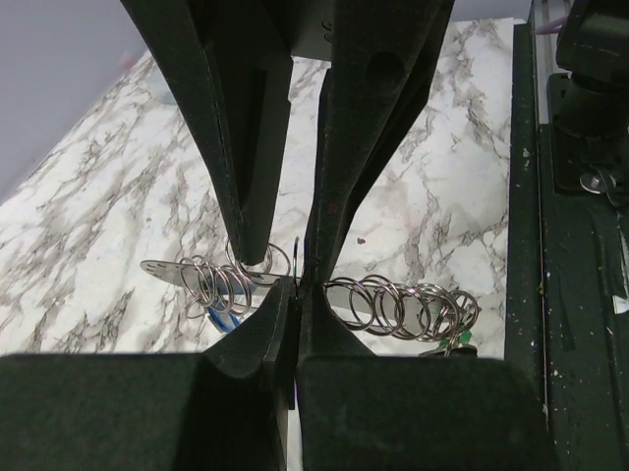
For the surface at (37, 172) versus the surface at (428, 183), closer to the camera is the surface at (428, 183).
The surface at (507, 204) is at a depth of 0.390 metres.
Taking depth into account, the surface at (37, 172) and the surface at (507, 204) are 0.689 metres apart.
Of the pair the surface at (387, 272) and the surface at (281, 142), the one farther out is the surface at (387, 272).
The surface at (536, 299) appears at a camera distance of 0.331 metres.
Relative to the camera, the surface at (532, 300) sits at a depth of 0.331 metres.
